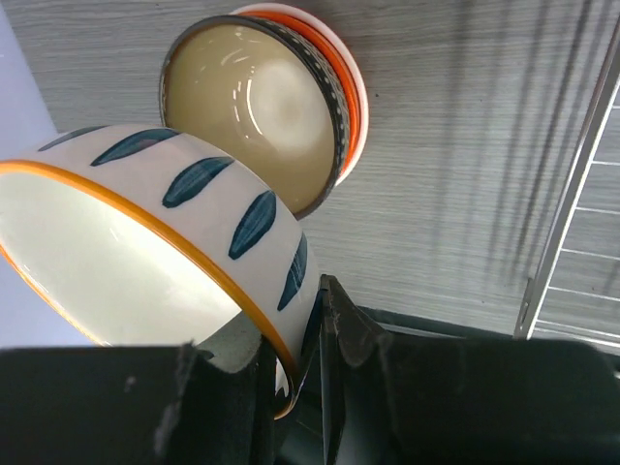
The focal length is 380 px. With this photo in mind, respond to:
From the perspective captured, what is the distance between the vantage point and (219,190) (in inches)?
3.53

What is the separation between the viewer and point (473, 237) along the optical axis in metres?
0.286

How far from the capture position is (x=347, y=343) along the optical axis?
8.1cm

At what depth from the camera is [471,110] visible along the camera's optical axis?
0.242m

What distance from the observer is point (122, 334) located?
0.537 ft

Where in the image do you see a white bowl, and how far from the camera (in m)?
(146,243), 0.158 m

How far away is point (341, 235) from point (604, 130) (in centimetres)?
19.3

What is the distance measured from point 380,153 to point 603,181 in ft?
0.463

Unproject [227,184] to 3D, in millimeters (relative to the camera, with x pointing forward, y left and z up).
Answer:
(93, 20, 12)

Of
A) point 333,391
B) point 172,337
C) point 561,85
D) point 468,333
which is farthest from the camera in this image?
point 468,333

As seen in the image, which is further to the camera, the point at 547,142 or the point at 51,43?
the point at 51,43

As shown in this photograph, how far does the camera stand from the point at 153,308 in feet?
0.548

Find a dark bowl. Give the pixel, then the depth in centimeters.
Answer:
[263,108], 23.4 centimeters

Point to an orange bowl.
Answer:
(354, 92)

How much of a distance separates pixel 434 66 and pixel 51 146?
21.9 centimetres

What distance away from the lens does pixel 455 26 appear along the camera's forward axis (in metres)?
0.221

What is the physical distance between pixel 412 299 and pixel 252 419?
0.300 metres

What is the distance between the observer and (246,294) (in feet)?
0.266

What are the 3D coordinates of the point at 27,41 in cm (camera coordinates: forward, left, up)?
(34.6, 26.0, 17.8)
